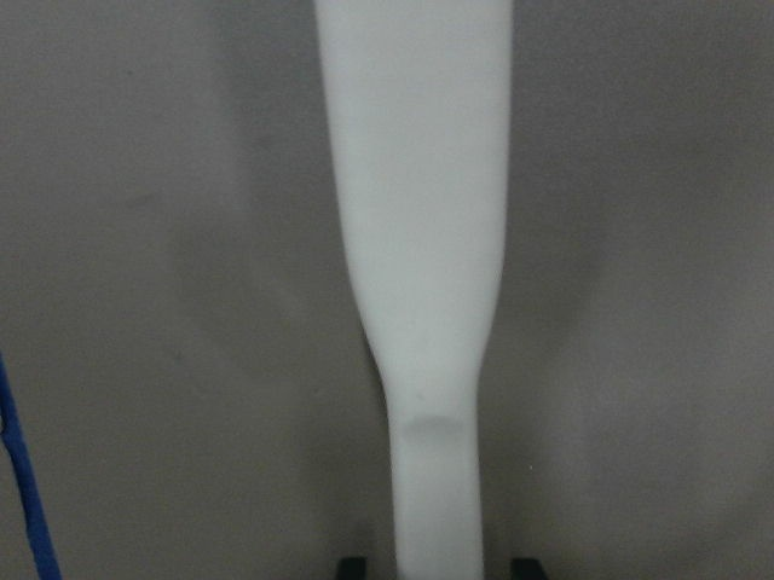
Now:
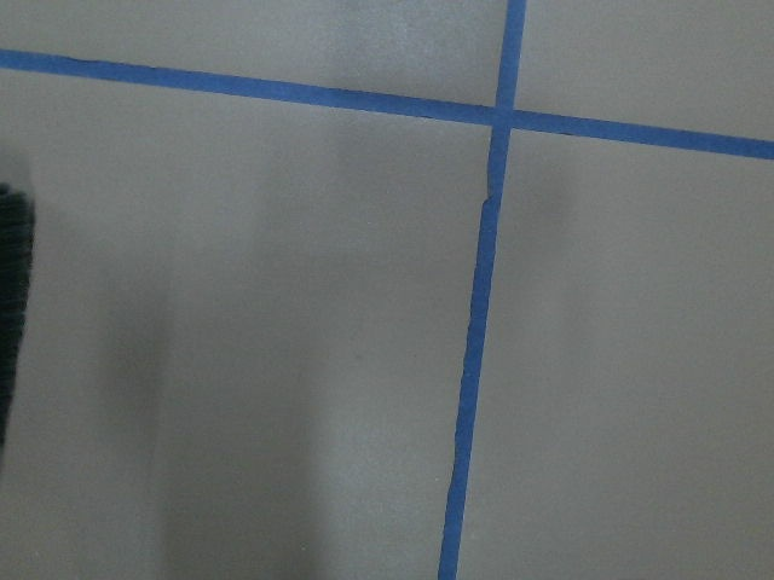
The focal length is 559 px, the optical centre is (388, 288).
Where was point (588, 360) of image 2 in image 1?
out of view
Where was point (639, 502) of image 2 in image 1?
out of view
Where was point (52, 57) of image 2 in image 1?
out of view
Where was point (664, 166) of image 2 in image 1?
out of view
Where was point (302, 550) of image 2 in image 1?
out of view
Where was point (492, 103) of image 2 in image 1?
out of view
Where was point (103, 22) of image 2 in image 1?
out of view
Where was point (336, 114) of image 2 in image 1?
out of view
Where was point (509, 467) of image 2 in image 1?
out of view
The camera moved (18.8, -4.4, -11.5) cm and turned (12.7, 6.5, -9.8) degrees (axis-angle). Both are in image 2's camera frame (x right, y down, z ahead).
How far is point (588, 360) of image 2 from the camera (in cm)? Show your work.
In image 1: out of view, so can't triangulate
Depth ≈ 30.9 cm
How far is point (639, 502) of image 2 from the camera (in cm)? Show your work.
In image 1: out of view, so can't triangulate
Depth ≈ 31.3 cm
